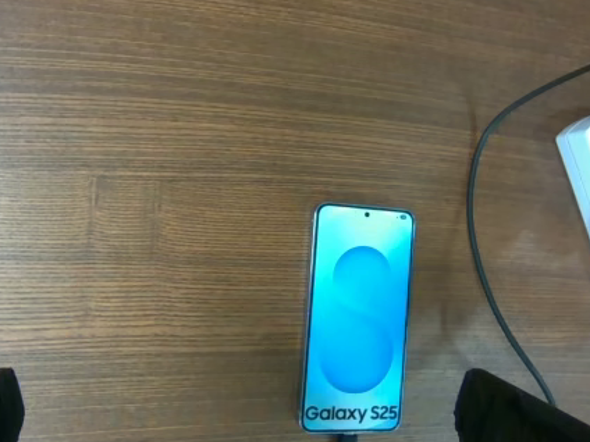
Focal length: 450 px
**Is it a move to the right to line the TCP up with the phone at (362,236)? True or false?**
True.

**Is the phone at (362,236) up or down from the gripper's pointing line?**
You'd move down.

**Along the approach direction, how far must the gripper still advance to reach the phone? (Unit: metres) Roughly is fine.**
The phone: 0.19 meters.

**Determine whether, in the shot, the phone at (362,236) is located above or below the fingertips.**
The phone at (362,236) appears above the fingertips in the shot.

